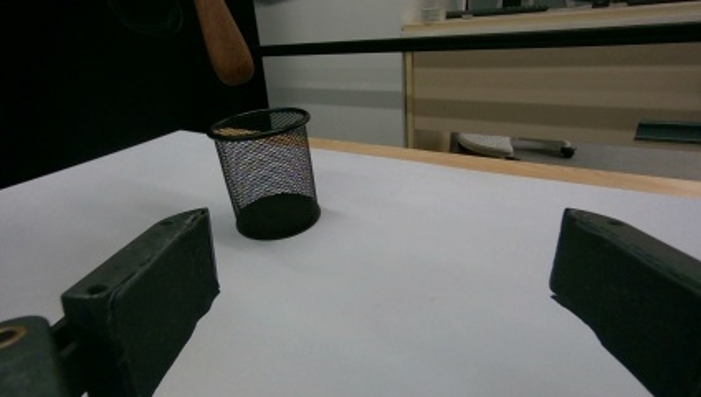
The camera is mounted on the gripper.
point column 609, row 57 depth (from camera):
110.9 cm
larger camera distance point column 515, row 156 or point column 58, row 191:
point column 515, row 156
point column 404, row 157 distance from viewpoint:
52.9 cm
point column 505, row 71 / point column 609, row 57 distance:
30.7 cm
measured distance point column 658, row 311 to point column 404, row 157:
46.8 cm
